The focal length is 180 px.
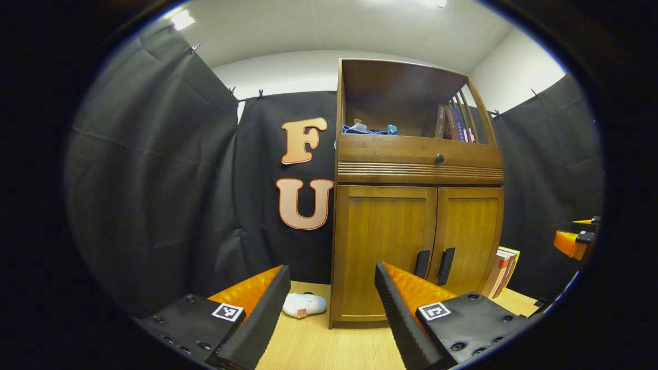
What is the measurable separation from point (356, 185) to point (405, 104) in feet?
2.580

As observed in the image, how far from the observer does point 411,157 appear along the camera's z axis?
443mm

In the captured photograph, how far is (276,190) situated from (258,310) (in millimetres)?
1126

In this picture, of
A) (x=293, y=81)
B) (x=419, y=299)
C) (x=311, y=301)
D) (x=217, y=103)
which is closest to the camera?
(x=419, y=299)

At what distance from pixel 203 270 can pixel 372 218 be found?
93.1 cm

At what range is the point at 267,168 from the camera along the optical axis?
46.51 inches

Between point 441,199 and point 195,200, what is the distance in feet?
3.469

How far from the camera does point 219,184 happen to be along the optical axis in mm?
967

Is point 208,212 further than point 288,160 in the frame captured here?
No

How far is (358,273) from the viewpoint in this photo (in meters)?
0.448

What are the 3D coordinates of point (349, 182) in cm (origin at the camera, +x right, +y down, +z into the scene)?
(5.2, -0.8, 46.6)

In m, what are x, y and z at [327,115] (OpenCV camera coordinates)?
(-0.017, -0.568, 1.215)

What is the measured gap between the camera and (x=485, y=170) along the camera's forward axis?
16.25 inches

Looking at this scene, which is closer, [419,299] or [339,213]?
[419,299]

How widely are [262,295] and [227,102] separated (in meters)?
1.402

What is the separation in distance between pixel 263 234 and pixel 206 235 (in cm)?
40.8

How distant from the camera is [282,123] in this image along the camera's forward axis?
3.998ft

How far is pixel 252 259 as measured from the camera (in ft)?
3.519

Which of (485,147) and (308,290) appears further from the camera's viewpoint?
(308,290)

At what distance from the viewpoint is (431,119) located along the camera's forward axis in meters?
0.876

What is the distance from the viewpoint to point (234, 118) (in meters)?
1.159

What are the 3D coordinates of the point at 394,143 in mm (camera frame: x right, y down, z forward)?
(177, -128, 454)

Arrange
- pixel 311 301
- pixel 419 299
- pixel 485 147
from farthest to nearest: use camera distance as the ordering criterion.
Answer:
pixel 311 301 → pixel 485 147 → pixel 419 299
